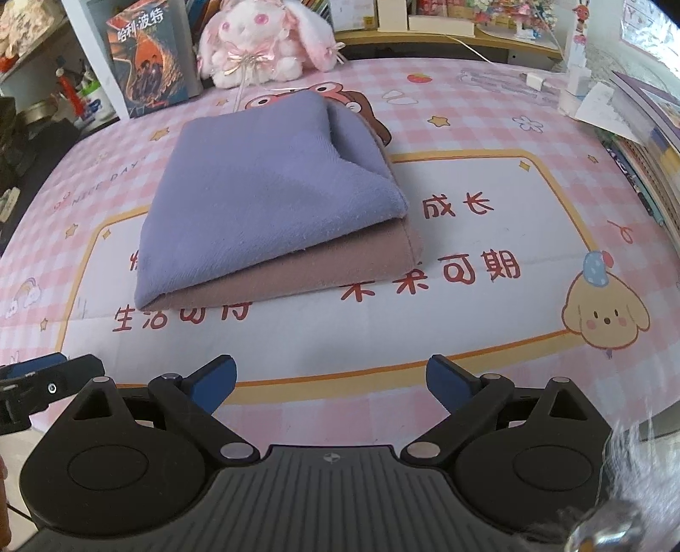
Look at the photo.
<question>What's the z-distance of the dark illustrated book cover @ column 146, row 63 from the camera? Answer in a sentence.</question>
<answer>The camera sees the dark illustrated book cover @ column 146, row 63 at a depth of 38.0 centimetres.</answer>
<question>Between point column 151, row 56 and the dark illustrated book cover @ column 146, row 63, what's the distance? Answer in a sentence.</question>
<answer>Point column 151, row 56 and the dark illustrated book cover @ column 146, row 63 are 1.9 centimetres apart.</answer>
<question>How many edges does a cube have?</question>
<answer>A cube has 12 edges.</answer>
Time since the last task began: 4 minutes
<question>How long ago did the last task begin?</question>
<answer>The last task began 4 minutes ago.</answer>
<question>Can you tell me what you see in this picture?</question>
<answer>I see a folded purple and brown cloth on a table with a pink checked cover, with a plush rabbit and books around it and my black gripper in the foreground.</answer>
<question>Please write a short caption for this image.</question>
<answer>A folded cloth rests on a cheerful pink checked table cover.</answer>
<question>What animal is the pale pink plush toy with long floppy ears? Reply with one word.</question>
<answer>Rabbit</answer>
